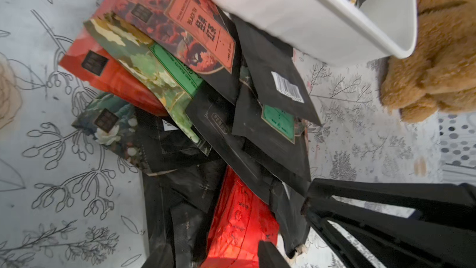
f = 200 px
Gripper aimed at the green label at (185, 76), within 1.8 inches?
No.
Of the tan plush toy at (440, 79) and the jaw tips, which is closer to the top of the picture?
The tan plush toy at (440, 79) is nearer the top of the picture than the jaw tips.
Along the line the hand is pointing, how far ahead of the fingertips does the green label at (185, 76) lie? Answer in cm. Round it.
5 centimetres.
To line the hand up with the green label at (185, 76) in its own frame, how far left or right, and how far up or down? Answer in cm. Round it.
Left: 1 centimetre, up: 7 centimetres.
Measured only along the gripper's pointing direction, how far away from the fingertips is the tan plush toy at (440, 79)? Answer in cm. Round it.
19 centimetres.
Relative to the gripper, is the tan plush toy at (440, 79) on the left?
No.
